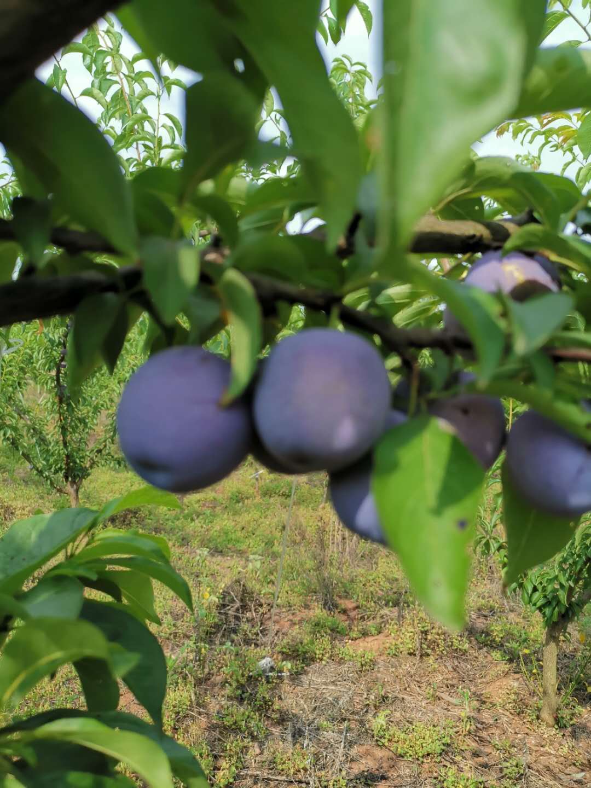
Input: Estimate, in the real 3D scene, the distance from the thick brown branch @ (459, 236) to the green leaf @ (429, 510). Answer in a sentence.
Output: The green leaf @ (429, 510) lies at a distance from the thick brown branch @ (459, 236) of about 118 mm.
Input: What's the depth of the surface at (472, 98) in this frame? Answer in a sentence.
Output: From the lens, the surface at (472, 98) is about 311 mm away.
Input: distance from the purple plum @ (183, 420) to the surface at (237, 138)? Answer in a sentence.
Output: Measured in 3D, the distance from the purple plum @ (183, 420) to the surface at (237, 138) is 103 mm.
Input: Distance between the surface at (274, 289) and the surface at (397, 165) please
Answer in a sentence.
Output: The surface at (274, 289) and the surface at (397, 165) sit about 79 mm from each other.
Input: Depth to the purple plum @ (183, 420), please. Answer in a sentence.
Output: The camera depth at the purple plum @ (183, 420) is 365 mm.
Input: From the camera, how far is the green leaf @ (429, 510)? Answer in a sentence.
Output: The depth of the green leaf @ (429, 510) is 351 mm.
